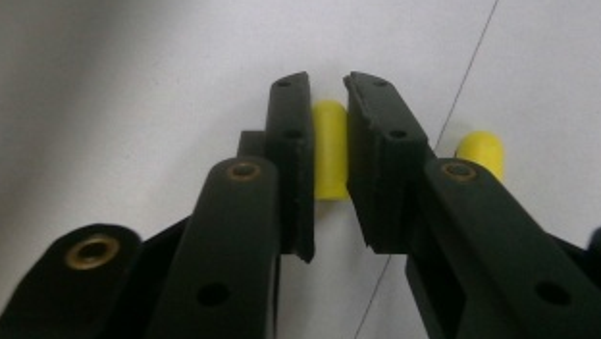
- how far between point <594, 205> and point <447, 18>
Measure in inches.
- The distance is about 2.5 inches.
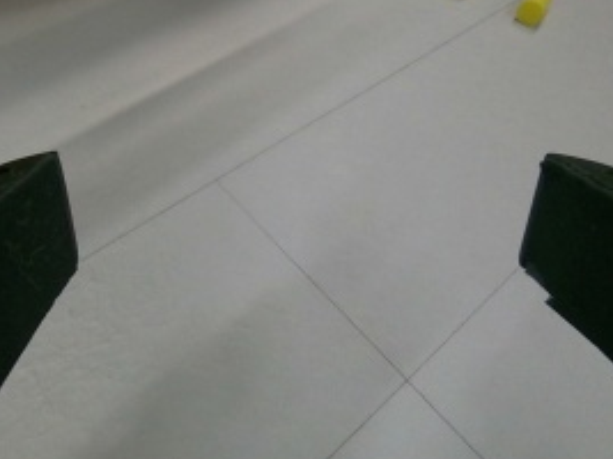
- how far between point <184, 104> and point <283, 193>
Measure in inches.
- The distance is about 2.3 inches.
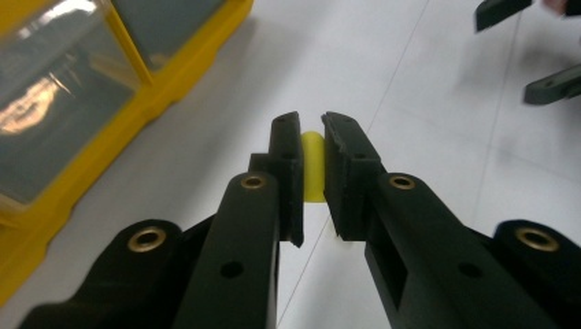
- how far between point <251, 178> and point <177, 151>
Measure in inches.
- The distance is about 6.4 inches.
